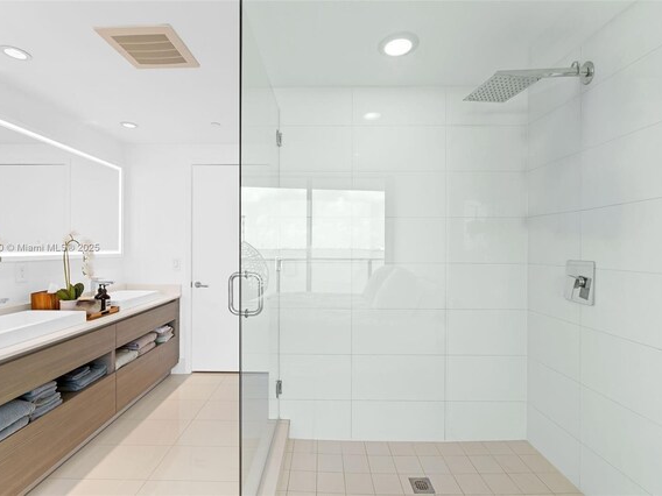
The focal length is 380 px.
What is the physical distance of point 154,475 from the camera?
6.71 ft

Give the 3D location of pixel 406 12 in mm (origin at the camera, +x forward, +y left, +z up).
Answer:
(1545, -302, 953)

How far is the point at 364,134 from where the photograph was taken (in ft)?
5.72

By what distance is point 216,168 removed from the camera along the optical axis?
3.73 meters

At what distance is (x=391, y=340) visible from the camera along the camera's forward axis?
1.77 meters

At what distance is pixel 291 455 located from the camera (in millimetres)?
1759

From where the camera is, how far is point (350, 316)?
1.82 meters

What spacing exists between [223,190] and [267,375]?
2.38m

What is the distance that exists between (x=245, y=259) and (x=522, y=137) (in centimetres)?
127

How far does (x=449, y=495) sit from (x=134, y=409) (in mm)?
2423

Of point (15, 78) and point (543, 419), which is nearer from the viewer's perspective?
point (543, 419)

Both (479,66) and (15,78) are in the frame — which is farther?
(15,78)

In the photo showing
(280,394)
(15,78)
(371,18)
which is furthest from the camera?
(15,78)

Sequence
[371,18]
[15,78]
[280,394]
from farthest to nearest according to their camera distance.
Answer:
[15,78]
[280,394]
[371,18]

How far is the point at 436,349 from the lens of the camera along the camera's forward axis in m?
1.74

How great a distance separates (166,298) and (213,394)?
38.4 inches

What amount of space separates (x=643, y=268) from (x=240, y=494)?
1.63 m

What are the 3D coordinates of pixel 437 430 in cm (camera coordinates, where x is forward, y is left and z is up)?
(173, -48, -82)

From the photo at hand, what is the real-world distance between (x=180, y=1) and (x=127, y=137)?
2.32m

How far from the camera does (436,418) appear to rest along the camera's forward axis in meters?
1.74

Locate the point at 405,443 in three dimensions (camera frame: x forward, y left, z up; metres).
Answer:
(1.72, -0.33, -0.88)

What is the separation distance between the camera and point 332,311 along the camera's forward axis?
1842 mm

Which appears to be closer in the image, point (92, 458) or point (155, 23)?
point (155, 23)
